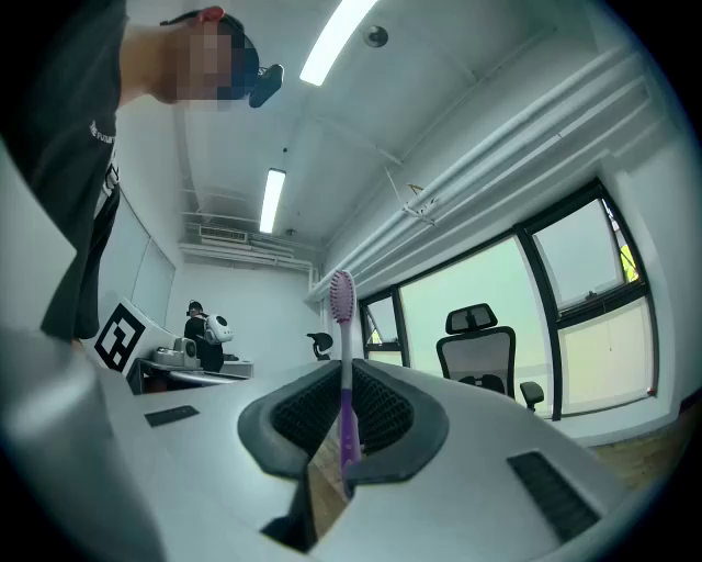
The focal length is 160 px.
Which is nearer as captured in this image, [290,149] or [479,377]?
[479,377]

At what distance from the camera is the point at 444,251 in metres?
1.55

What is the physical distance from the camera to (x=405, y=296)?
236.0 cm

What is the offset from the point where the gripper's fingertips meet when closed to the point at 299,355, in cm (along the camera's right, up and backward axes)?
(-103.5, -153.7, -308.7)

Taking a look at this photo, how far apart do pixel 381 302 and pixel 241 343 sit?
2732mm

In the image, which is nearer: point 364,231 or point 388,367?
point 388,367

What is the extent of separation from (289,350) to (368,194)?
331.8 cm

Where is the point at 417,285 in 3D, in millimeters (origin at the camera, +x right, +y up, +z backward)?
(933, -97, -2192)

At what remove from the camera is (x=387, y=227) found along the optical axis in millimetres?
1504

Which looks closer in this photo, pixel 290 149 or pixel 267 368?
pixel 290 149

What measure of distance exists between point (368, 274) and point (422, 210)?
4.521 ft

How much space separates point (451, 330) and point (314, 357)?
2.99 meters

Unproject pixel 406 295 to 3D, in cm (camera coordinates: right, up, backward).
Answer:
(83.0, -24.9, -235.2)

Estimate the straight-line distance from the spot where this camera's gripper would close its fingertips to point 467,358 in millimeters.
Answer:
1250

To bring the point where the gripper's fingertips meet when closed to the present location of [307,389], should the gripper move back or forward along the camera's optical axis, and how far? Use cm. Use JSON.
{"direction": "back", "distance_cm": 3.1}

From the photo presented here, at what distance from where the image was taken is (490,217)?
113.2 cm

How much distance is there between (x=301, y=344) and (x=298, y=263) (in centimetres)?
174.4

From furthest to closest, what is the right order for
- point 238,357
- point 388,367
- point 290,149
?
point 238,357 → point 290,149 → point 388,367

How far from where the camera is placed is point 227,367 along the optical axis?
238.3 cm

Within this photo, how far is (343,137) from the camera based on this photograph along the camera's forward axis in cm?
174.9

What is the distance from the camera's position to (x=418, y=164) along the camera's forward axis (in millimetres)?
1710

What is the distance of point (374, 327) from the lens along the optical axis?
2.86 metres

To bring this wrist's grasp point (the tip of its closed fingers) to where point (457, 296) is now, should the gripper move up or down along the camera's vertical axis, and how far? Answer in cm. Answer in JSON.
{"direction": "down", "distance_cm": 15.2}

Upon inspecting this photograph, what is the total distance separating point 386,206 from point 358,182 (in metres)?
0.70

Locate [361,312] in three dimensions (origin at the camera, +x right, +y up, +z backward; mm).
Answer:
(221, -643, -3140)

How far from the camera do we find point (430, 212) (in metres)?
1.33

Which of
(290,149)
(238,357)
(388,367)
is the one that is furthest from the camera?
(238,357)
